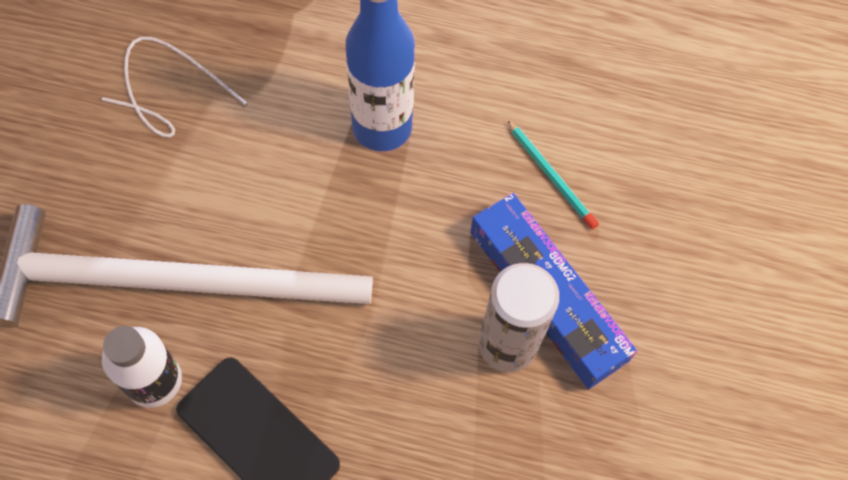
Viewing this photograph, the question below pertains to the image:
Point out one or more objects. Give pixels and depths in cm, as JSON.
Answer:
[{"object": "box", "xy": [578, 305], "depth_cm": 84.6}, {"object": "pencil", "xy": [554, 176], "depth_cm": 92.8}]

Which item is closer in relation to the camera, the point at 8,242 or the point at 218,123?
the point at 8,242

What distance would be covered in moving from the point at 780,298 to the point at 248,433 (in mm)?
498

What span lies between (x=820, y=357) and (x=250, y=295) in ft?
1.70

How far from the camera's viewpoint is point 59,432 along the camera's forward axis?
82.6 cm

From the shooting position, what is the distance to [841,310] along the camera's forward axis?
0.89 m

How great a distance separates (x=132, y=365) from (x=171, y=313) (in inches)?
4.67

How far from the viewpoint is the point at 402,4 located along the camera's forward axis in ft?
3.33

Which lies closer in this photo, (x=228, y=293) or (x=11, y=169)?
(x=228, y=293)

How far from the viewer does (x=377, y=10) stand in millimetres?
764

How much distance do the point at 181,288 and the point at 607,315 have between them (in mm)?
380

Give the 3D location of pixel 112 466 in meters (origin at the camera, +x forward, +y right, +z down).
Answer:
(0.816, -0.264, 0.192)

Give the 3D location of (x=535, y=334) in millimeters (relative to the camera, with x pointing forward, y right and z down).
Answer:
(761, 88, 75)

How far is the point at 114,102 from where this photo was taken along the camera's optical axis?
95.6 cm

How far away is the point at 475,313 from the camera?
2.886 ft

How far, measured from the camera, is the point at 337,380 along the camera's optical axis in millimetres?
851

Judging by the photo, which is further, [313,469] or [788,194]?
[788,194]

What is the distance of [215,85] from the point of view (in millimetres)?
970
